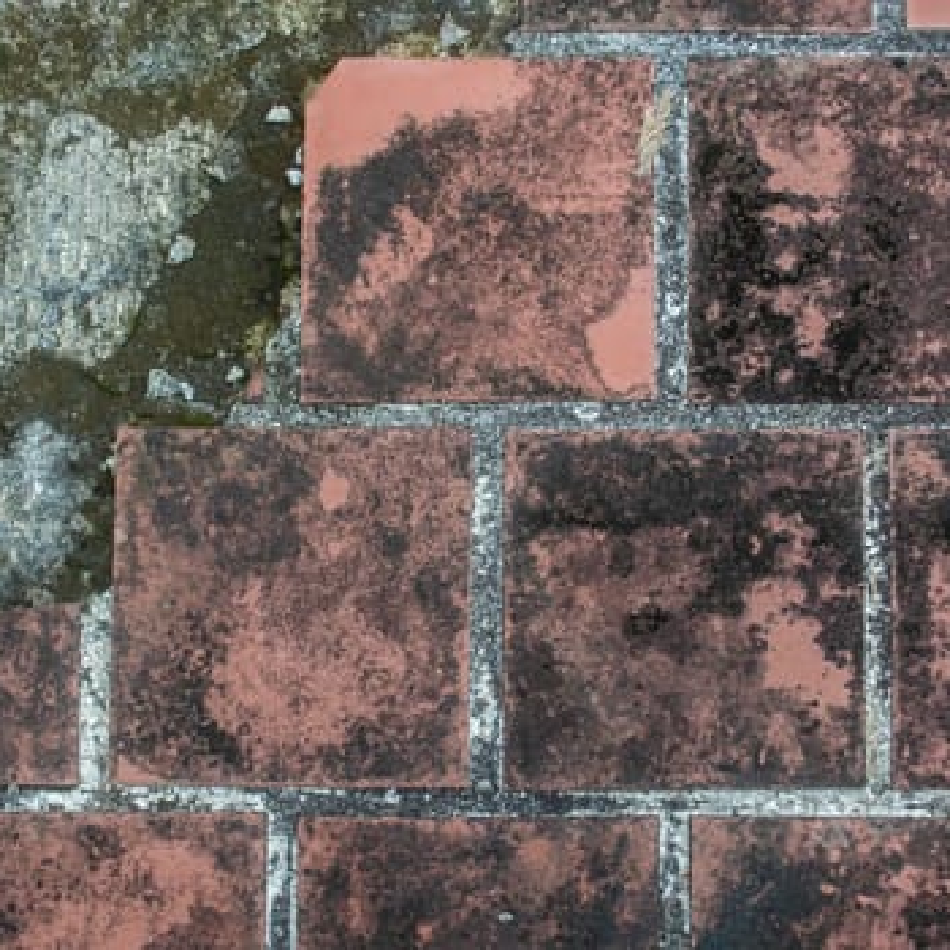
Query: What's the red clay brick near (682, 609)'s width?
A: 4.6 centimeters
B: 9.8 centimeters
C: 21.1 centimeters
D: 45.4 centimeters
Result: C
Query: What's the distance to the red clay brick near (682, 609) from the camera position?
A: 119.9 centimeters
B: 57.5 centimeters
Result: A
